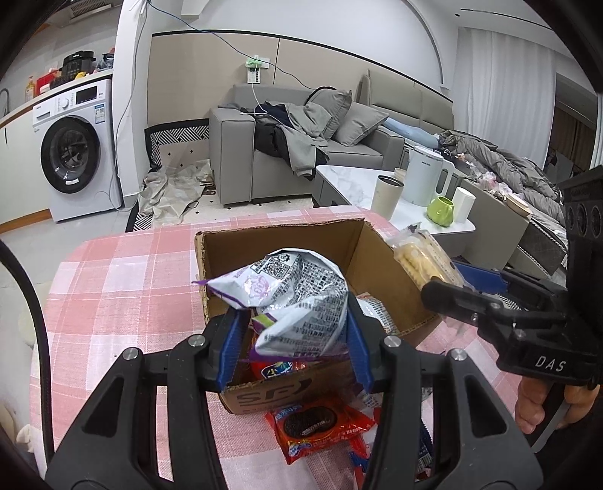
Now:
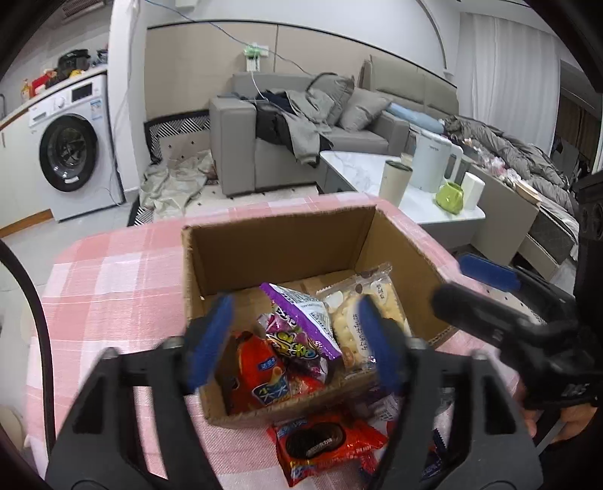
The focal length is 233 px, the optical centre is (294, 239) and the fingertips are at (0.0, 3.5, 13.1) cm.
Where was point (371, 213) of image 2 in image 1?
[360, 225]
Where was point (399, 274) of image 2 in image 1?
[382, 277]
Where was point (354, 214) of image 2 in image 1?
[345, 225]
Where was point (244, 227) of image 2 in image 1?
[249, 234]
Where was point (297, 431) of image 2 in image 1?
[293, 414]
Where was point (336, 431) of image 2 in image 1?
[328, 414]
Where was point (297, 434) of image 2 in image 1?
[293, 416]
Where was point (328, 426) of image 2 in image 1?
[321, 409]
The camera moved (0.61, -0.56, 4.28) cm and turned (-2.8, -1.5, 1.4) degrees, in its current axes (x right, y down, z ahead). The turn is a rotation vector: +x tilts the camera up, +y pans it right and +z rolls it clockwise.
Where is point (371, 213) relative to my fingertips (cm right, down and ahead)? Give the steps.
Same point in image 1: (360, 225)
Lens distortion: small
With the camera's turn undone = (360, 225) rotated by (2.8, 1.5, -1.4) degrees = (366, 212)
Disparity in x = 366 − 371 = -5 px, too small to triangulate
Estimated depth ≈ 30.5 cm
Right of the camera ≈ 10.6 cm
Down from the camera ≈ -3.4 cm
Offset = (right, down, depth) − fingertips = (10.6, -3.4, 30.5) − (0.0, 3.5, 13.1) = (10.6, -6.9, 17.4) cm
Between the fingers? no
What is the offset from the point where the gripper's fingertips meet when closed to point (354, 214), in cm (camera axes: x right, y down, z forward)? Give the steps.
Same point in image 1: (345, 225)
Lens distortion: small
With the camera's turn undone = (345, 225) rotated by (2.8, 1.5, -1.4) degrees = (351, 212)
Disparity in x = 351 − 354 = -3 px, too small to triangulate
Estimated depth ≈ 29.6 cm
Right of the camera ≈ 7.9 cm
Down from the camera ≈ -3.2 cm
Offset = (right, down, depth) − fingertips = (7.9, -3.2, 29.6) − (0.0, 3.5, 13.1) = (7.9, -6.7, 16.5) cm
Between the fingers? no
